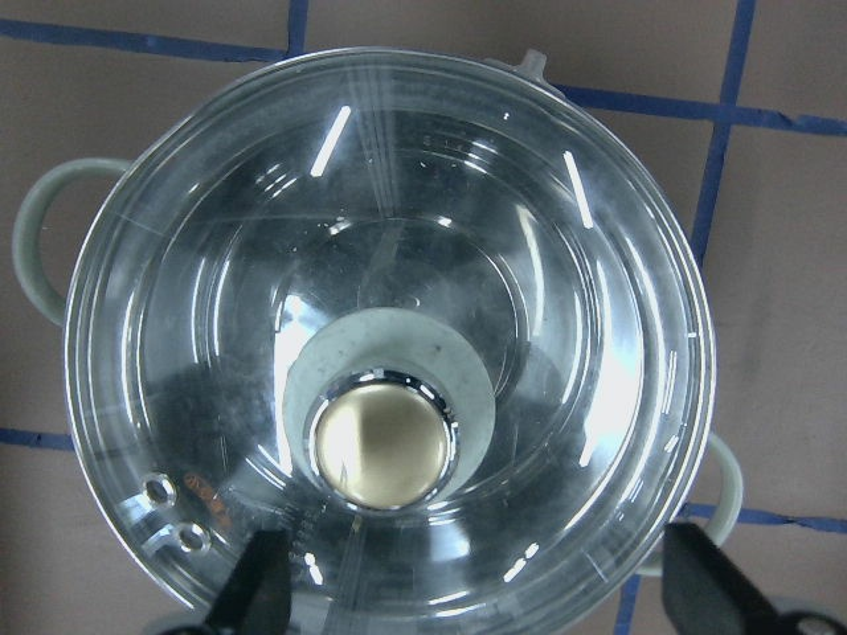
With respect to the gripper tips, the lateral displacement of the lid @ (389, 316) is 2 cm to the left.
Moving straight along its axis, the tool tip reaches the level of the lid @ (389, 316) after 4 cm.
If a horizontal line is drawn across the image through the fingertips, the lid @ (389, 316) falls above it.
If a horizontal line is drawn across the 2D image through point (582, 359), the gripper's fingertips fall below it.
